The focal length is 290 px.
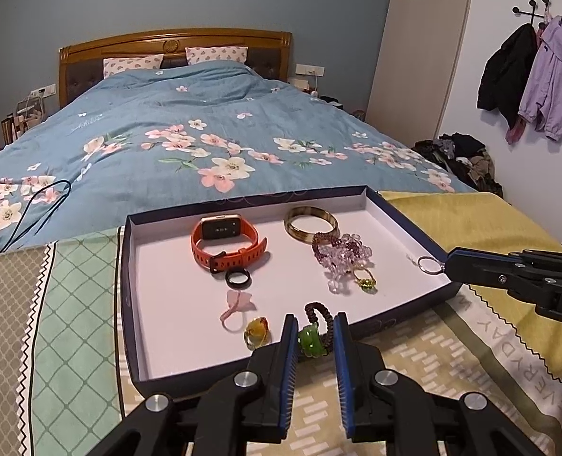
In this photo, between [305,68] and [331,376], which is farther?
[305,68]

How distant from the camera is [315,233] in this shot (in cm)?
32.8

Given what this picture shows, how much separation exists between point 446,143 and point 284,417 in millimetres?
1873

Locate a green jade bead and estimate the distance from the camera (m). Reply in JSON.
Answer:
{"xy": [313, 341], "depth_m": 0.120}

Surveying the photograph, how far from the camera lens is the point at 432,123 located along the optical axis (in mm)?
1875

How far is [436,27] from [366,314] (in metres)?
2.362

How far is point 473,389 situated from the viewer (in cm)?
17.0

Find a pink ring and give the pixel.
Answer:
(235, 308)

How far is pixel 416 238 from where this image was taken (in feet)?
1.015

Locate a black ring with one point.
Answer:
(238, 279)

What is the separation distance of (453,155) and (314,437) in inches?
69.31

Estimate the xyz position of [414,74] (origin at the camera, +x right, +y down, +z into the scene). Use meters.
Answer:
(1.024, -1.254, 1.929)

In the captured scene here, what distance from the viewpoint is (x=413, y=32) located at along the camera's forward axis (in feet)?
5.981

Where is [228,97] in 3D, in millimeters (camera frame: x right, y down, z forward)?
(-301, -713, 1475)

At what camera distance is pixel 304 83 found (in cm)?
227.4

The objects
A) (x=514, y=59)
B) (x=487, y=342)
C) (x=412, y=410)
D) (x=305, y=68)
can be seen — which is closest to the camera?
(x=412, y=410)

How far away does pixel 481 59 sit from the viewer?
133.8 cm

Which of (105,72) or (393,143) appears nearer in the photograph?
(393,143)

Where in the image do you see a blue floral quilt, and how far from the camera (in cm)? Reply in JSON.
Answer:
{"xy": [216, 133], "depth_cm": 85.0}

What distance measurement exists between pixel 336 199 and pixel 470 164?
1.499 m

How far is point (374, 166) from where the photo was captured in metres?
0.780

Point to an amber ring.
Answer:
(256, 332)

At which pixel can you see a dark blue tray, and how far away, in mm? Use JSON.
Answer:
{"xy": [411, 223], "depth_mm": 315}
